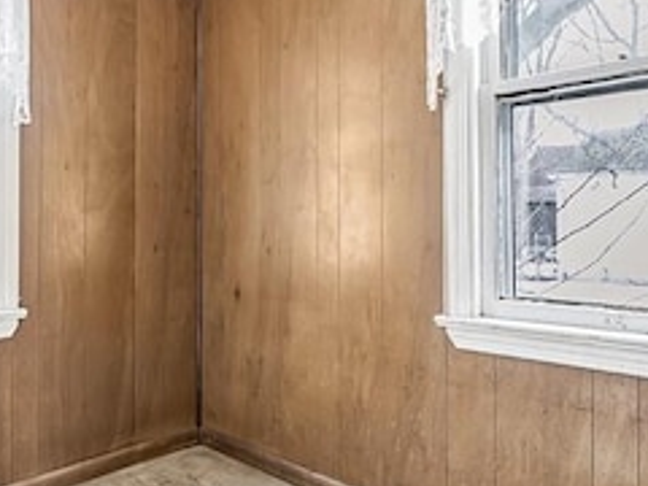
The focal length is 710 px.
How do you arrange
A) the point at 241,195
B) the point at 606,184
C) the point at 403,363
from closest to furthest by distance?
the point at 606,184
the point at 403,363
the point at 241,195

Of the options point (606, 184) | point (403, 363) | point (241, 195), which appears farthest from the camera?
point (241, 195)

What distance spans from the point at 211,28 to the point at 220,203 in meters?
0.78

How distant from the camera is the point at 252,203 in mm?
2906

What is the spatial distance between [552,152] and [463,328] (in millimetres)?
575

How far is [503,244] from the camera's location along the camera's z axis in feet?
7.21

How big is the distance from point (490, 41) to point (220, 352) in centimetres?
170

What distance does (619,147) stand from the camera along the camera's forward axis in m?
1.98

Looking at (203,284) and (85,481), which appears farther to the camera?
(203,284)

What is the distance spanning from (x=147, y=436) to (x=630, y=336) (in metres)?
1.94

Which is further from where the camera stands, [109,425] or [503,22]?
[109,425]

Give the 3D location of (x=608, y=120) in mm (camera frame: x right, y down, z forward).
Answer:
(743, -331, 1993)

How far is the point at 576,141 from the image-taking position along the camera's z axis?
6.76 ft

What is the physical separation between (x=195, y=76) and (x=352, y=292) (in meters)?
1.26

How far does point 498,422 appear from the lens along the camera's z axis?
2175mm

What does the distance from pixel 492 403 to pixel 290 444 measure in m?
0.92

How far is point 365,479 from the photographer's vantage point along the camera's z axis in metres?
2.52

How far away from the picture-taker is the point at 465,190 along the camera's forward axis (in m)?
2.21

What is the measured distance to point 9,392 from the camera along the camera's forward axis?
2451 mm

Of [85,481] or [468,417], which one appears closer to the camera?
[468,417]

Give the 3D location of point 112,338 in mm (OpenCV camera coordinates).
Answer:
(-881, 391, 2801)

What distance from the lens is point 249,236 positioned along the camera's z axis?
2929mm

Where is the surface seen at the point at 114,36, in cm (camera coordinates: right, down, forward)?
(-86, -84, 276)
